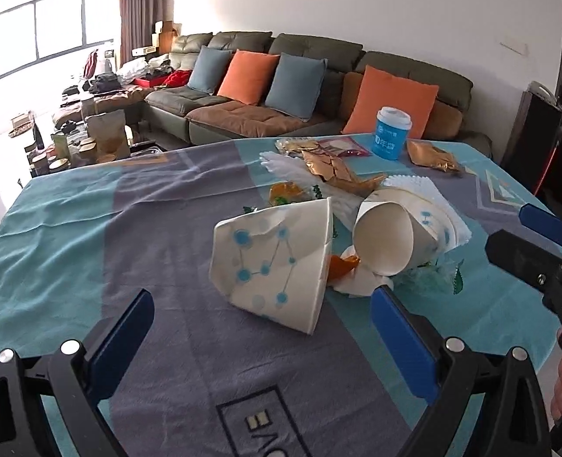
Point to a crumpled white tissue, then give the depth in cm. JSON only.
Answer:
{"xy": [360, 282], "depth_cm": 18.7}

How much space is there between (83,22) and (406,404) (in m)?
5.518

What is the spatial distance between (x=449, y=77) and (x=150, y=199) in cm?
158.1

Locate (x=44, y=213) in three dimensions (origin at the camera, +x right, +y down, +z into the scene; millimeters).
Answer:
(-277, -13, 225)

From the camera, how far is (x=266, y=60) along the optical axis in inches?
60.37

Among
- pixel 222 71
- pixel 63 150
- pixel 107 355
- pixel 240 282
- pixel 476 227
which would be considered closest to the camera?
pixel 107 355

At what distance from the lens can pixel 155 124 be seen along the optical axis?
6.346 ft

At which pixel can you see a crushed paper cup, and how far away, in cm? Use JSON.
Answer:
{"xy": [272, 262], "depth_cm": 17.4}

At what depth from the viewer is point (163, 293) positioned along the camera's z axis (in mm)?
186

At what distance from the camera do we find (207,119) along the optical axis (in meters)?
1.454

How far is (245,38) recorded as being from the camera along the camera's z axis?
180.7 centimetres

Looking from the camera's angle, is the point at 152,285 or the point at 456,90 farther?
the point at 456,90

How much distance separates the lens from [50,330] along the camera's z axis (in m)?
0.137

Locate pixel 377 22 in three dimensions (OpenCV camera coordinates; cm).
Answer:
(65.9, -131.5, 128.3)

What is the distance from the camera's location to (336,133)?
53.33 inches

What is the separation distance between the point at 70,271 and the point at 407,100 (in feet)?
4.595

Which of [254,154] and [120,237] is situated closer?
[120,237]

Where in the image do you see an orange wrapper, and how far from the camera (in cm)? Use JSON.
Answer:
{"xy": [340, 267], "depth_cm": 19.4}

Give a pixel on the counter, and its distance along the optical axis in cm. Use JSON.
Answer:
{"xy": [54, 246], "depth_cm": 19.6}

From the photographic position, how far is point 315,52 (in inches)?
58.64

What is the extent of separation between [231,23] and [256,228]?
9.163ft
